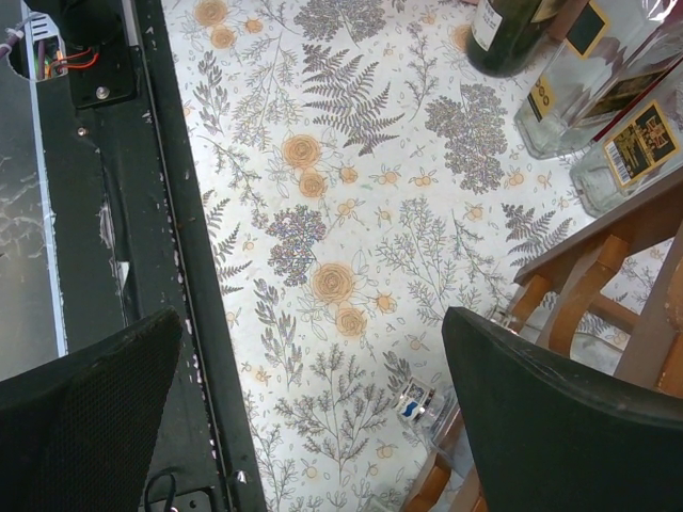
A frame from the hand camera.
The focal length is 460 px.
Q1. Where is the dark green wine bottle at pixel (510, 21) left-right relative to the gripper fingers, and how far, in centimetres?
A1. 18.5 cm right

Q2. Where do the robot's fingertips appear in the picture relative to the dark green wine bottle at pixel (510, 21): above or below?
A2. below

